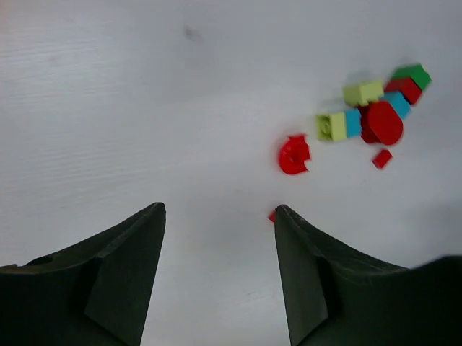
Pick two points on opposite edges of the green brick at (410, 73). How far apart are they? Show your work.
Real size ≈ 4.1 cm
Opposite edges: (398, 68), (430, 81)
Apparent size = sqrt((430 - 398)^2 + (81 - 68)^2) = 35 px
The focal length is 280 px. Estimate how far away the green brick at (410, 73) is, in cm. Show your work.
Distance = focal length * real size / apparent size = 280 * 4.1 / 35 = 32.8 cm
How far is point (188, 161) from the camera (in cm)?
31.1
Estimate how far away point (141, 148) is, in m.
0.295
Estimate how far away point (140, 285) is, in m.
0.112
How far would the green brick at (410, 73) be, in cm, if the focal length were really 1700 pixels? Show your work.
Distance = focal length * real size / apparent size = 1700 * 4.1 / 35 = 199.1 cm
